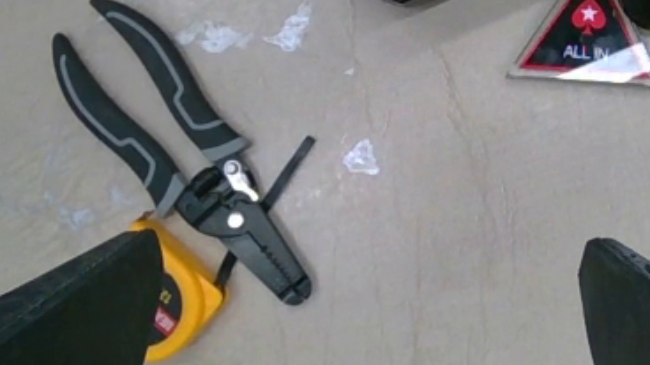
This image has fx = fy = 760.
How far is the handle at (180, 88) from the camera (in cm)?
37.2
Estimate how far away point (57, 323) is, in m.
0.103
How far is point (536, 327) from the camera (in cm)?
35.4
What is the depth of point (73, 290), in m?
0.109
